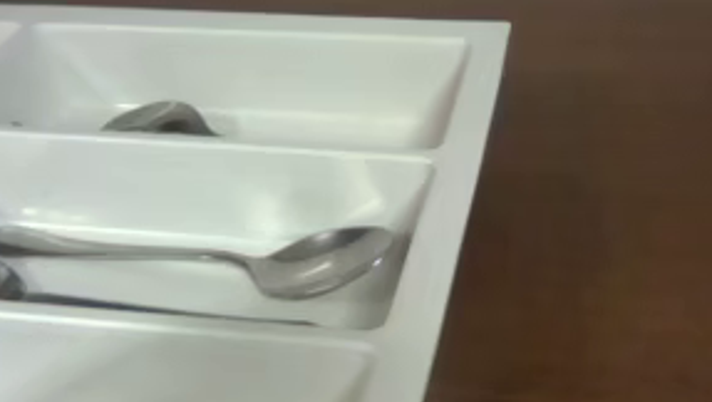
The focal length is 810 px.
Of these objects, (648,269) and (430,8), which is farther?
(430,8)

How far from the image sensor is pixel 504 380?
11.68 inches

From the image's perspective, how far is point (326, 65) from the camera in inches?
17.20

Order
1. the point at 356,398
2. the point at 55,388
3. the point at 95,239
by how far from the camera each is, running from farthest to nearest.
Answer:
1. the point at 95,239
2. the point at 55,388
3. the point at 356,398

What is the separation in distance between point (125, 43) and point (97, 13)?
30 millimetres

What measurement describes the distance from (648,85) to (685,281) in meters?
0.165

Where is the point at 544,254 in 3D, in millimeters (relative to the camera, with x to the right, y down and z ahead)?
(84, 24, 347)

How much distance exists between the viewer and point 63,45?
476 millimetres

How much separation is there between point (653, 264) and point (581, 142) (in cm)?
9.7

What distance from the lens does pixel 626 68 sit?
467mm

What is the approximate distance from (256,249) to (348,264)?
5.3 cm

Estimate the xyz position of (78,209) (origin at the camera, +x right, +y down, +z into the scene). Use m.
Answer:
(-0.126, 0.004, 0.403)

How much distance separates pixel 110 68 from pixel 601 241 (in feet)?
0.948

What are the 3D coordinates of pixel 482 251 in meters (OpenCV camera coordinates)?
(0.057, 0.023, 0.354)

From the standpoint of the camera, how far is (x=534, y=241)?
0.356m

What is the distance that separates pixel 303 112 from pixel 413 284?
19.1 cm

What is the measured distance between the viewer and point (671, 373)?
0.944 ft

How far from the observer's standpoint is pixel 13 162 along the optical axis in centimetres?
40.0

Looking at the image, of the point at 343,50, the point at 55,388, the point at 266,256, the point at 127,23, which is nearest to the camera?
the point at 55,388

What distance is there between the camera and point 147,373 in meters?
0.294

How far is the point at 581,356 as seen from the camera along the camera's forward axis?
0.301 metres

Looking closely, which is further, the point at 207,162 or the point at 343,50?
the point at 343,50

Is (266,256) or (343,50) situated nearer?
(266,256)
